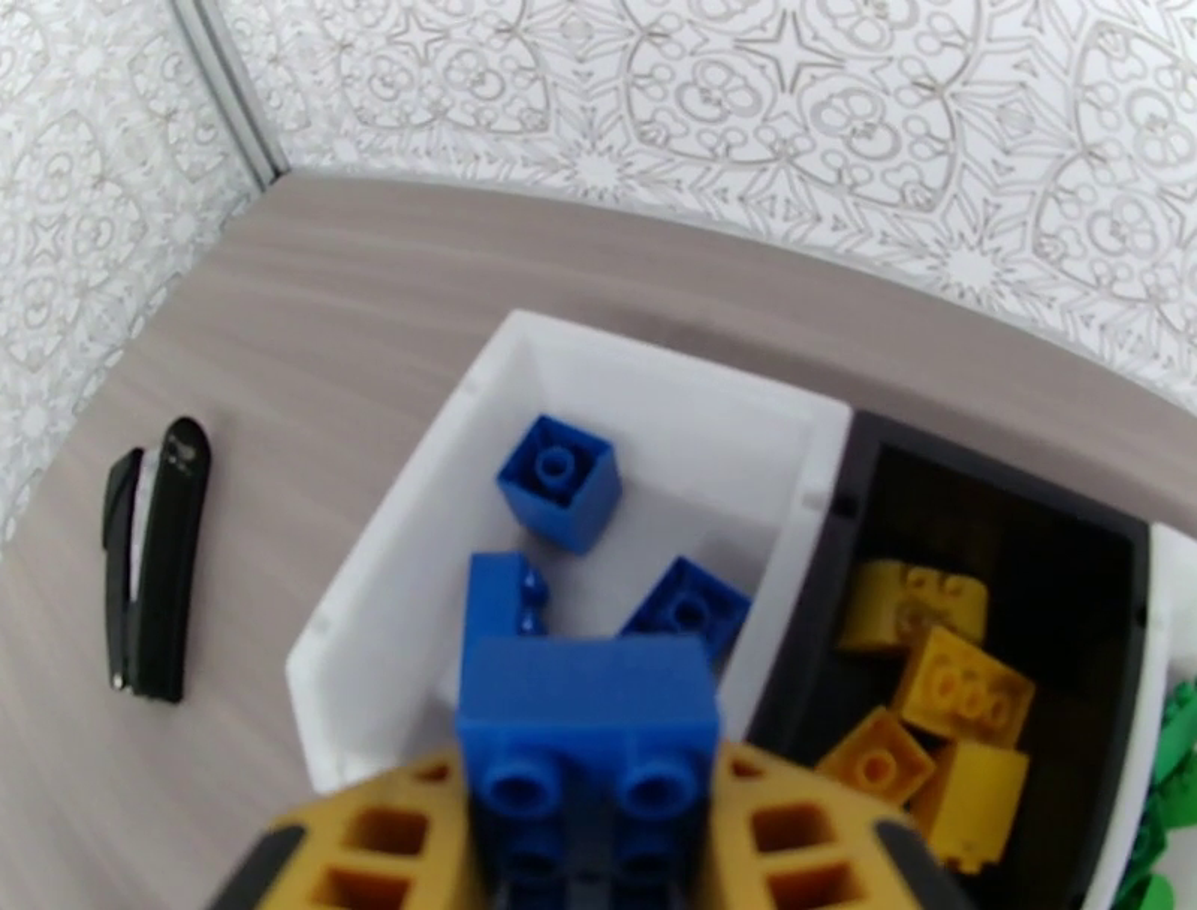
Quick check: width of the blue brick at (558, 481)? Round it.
5 cm
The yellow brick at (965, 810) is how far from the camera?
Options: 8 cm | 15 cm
15 cm
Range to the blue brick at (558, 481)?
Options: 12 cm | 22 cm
22 cm
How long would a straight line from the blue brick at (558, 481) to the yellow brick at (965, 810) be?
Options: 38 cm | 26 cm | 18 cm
18 cm
